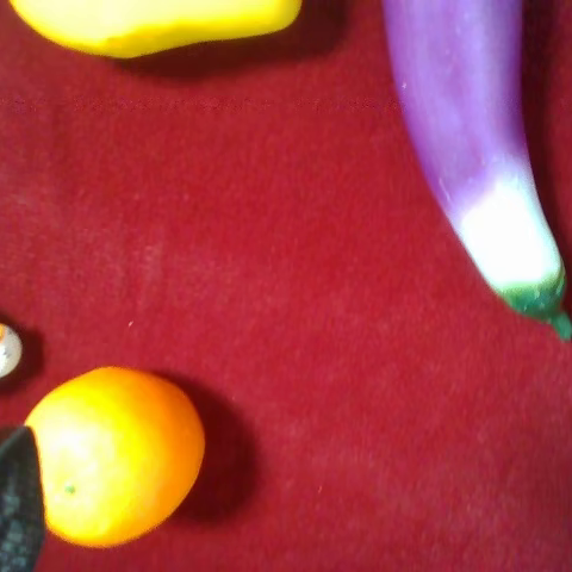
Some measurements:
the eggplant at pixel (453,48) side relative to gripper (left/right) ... right
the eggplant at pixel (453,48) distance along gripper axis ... 165 millimetres
